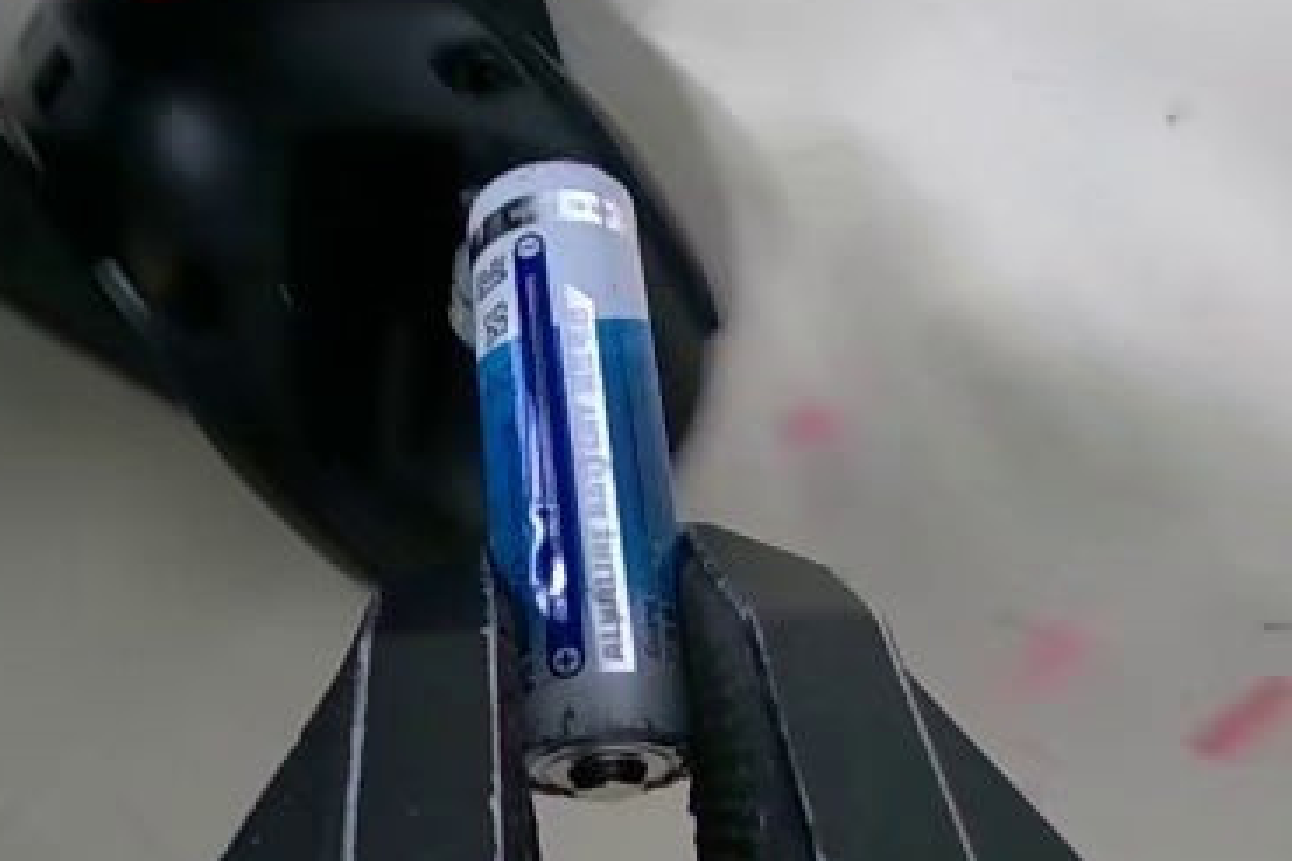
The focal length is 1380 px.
range to the battery: 0.098m
